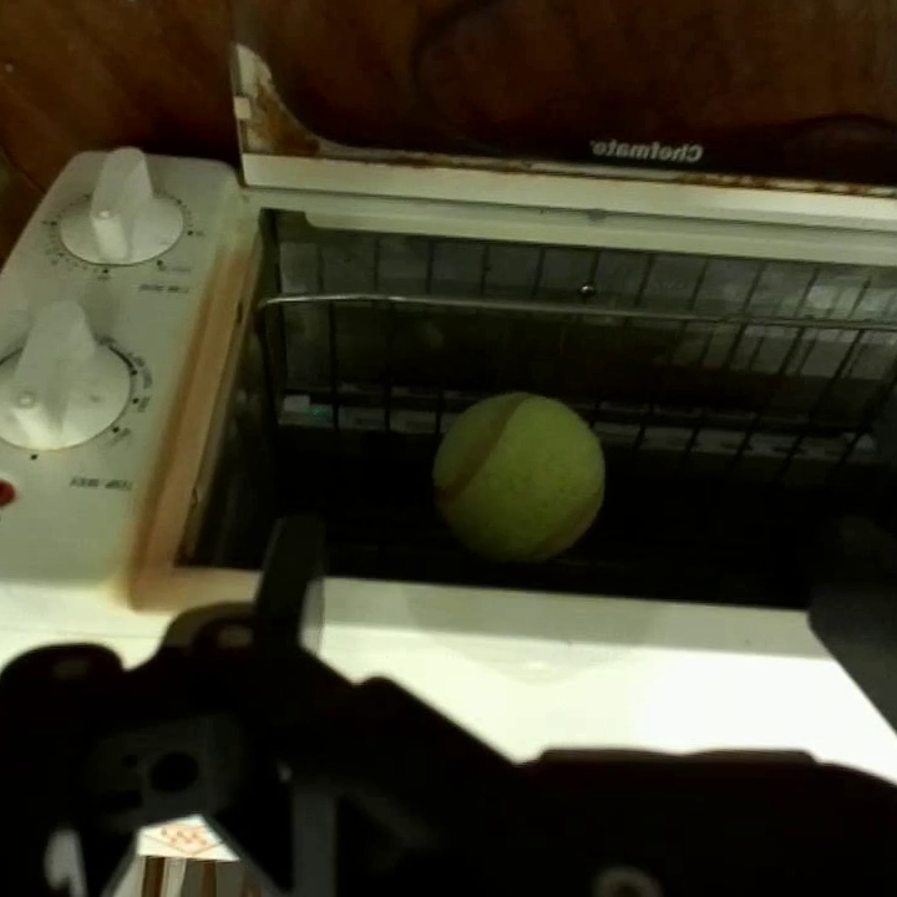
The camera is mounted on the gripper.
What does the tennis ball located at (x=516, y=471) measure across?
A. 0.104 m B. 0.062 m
B
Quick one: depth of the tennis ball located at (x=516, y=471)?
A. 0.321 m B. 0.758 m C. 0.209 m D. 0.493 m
A
